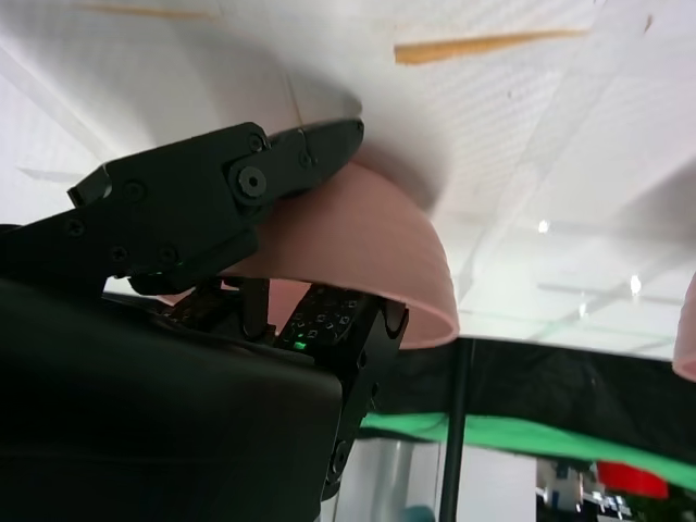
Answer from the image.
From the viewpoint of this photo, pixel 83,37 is 153 millimeters away.
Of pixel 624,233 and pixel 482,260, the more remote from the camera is pixel 482,260.
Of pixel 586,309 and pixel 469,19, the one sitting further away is pixel 586,309.
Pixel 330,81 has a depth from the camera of 157 millimeters.
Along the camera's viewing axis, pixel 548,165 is 179 millimeters out.
